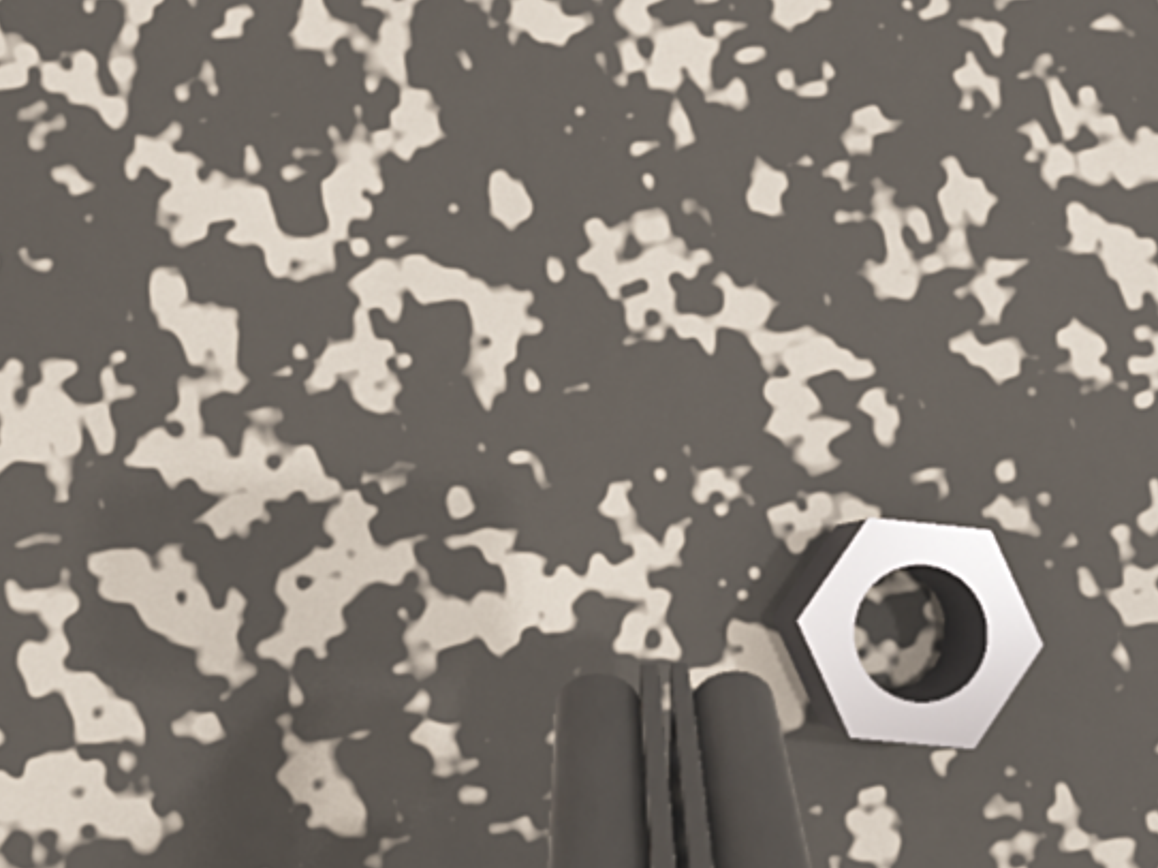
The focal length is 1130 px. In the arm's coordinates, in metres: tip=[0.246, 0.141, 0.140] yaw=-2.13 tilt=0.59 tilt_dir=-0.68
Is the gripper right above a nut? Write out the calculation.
Nut: at (971, 633)
Where the gripper would land: (609, 676)
Error right in the image ≈ 0.056 m
Error up in the image ≈ 0.005 m
Image right, in the arm's axes = (cos(yaw), sin(yaw)) = (cos(-2.13), sin(-2.13)) = (-0.531, -0.848)
Image up, in the arm's axes = (-sin(yaw), cos(yaw)) = (0.848, -0.531)
Move = error right * image right + error up * image up = 0.056 * (-0.531, -0.848) + 0.005 * (0.848, -0.531) = (-0.025, -0.050) m
New position = tip + move = (0.246, 0.141) + (-0.025, -0.050) = (0.221, 0.091) m
Distance to move = sqrt((-0.025)^2 + (-0.050)^2) = 0.056 m
Lined up (within 0.02 m)? 0.056 >= 0.02, so no
